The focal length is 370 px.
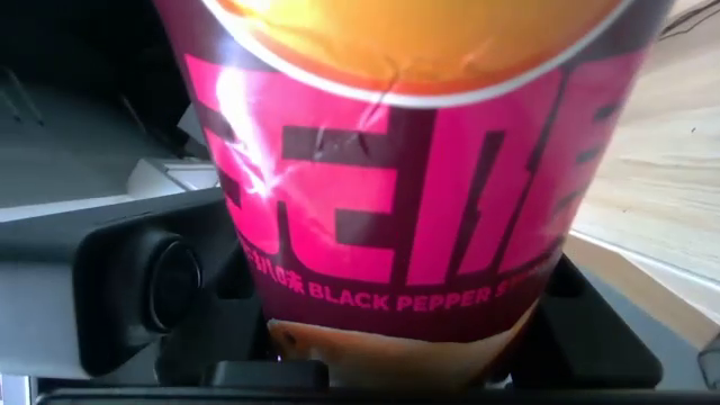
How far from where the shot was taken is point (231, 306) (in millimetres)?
78
